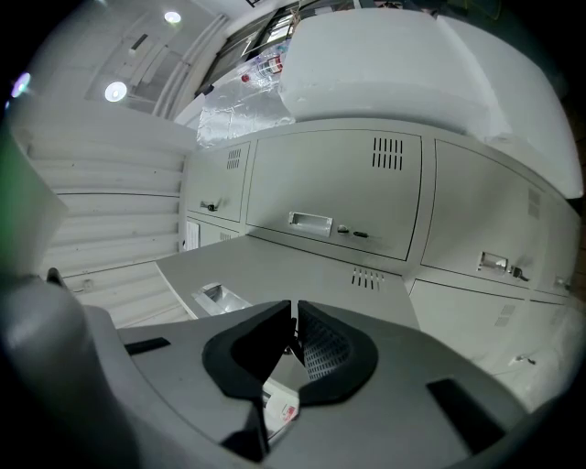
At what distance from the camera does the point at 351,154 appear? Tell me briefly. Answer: Estimated at 10 in.
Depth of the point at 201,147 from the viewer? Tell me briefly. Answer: Around 21 in.
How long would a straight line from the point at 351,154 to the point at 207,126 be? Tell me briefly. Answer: Roughly 29 in in a straight line.
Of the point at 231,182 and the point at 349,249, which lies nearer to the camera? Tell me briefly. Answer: That would be the point at 349,249.
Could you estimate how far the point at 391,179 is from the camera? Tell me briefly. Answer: Depth: 9 in.
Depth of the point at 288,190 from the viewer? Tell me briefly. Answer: 13 in, roughly.
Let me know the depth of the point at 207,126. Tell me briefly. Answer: Depth: 21 in.
